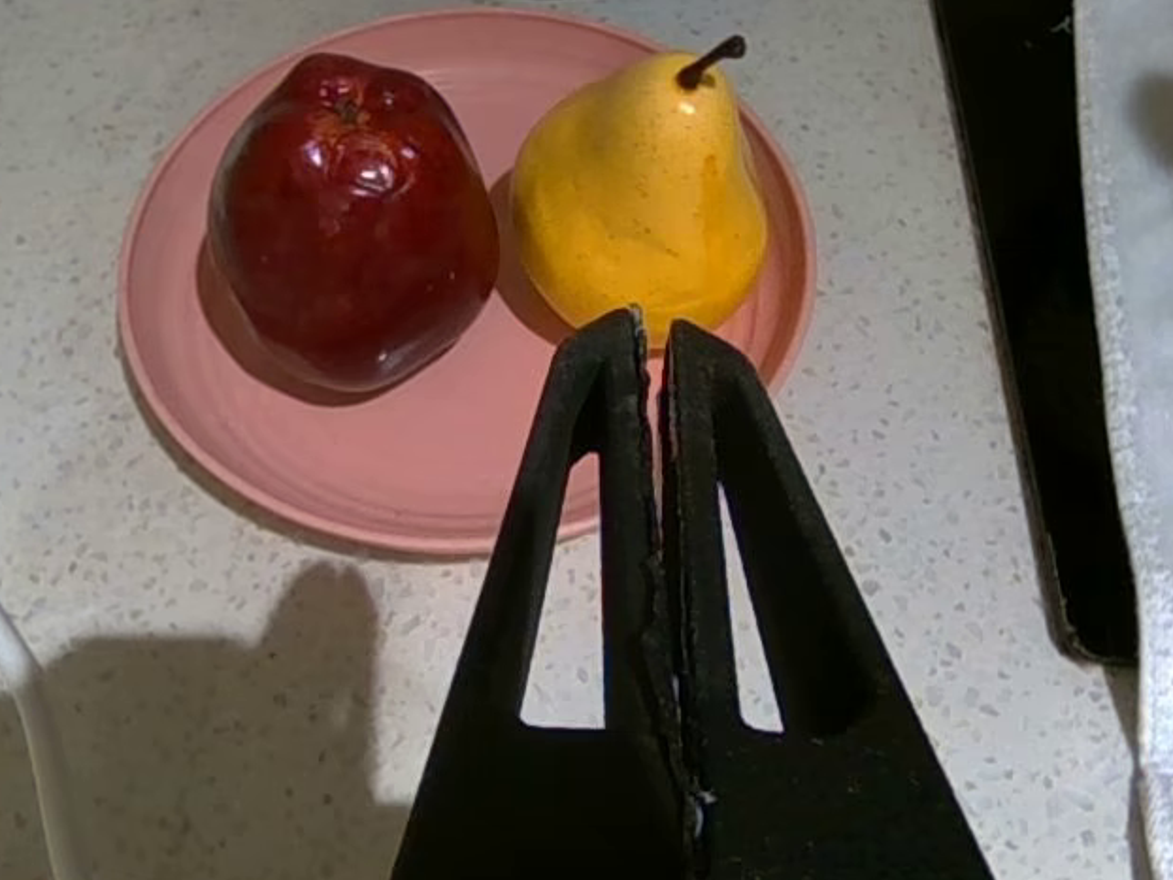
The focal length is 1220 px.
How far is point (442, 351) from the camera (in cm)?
30.5
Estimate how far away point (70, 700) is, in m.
0.27
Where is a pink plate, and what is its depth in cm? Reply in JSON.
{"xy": [385, 472], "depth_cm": 30.0}
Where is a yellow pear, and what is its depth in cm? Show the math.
Location: (628, 189)
Edges: (513, 213), (755, 185)
Size in the image = √((755 − 513)² + (213 − 185)²) = 244 px
Actual size ≈ 5.8 cm
Distance from the camera = focal length × actual size / size in the image = 1220 × 5.8 / 244 = 29.0 cm
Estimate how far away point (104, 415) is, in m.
0.31
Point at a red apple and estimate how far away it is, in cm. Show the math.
Location: (351, 232)
Edges: (276, 86), (430, 361)
Size in the image = √((430 − 276)² + (361 − 86)²) = 315 px
Actual size ≈ 7.2 cm
Distance from the camera = focal length × actual size / size in the image = 1220 × 7.2 / 315 = 27.9 cm
